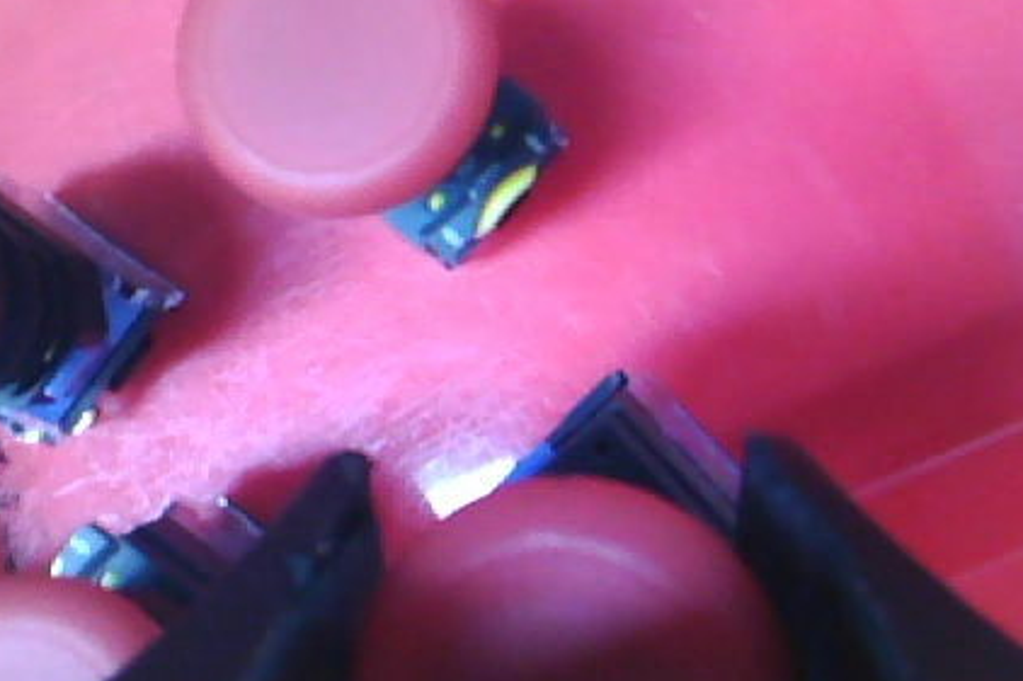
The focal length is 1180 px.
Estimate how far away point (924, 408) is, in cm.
20.1
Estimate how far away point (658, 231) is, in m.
0.21
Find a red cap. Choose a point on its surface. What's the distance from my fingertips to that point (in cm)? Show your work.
Where the fingertips would meet: at (572, 539), depth ≈ 11.7 cm
Red cap: at (340, 37), depth ≈ 14.0 cm
Ahead = object depth − fingertip depth = 14.0 − 11.7 = 2.3 cm
Right of the fingertips ≈ -2.7 cm
Down from the fingertips ≈ -5.3 cm
Total distance = √(ahead² + right² + down²) = √(2.3² + (-2.7)² + (-5.3)²) = 6.4 cm
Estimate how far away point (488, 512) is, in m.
0.09
